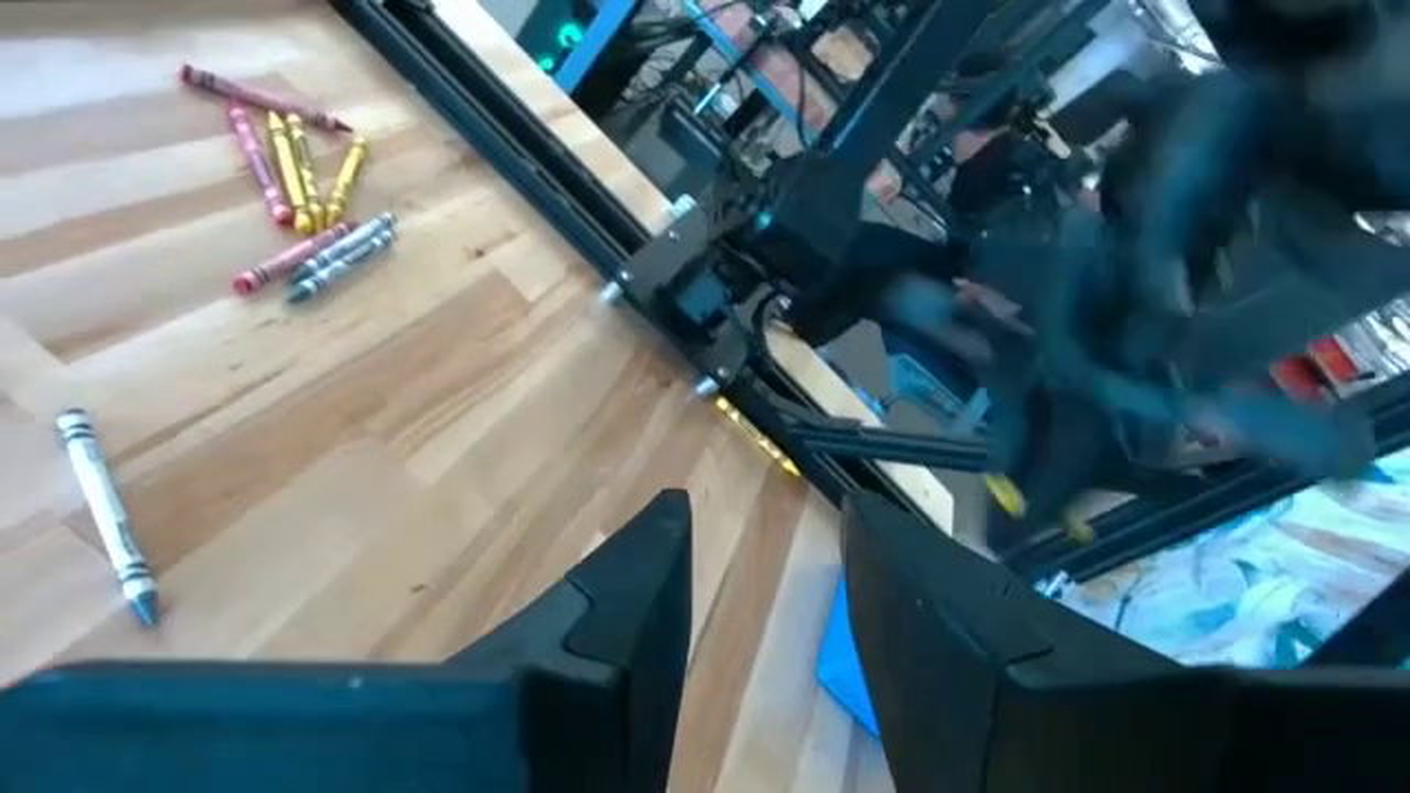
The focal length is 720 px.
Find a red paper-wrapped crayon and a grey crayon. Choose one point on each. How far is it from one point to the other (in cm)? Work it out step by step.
Red paper-wrapped crayon: at (276, 267), depth ≈ 37.1 cm
Grey crayon: at (76, 426), depth ≈ 27.2 cm
Difference in the image plane ≈ 8.2 cm
Depth difference = 37.1 − 27.2 = 9.9 cm
Total distance = √(difference in the image plane² + depth difference²) = √(8.2² + 9.9²) = 12.9 cm
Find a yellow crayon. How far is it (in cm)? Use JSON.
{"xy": [355, 157], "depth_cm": 45.3}
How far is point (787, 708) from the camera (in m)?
0.453
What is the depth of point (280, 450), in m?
0.327
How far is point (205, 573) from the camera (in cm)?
28.0
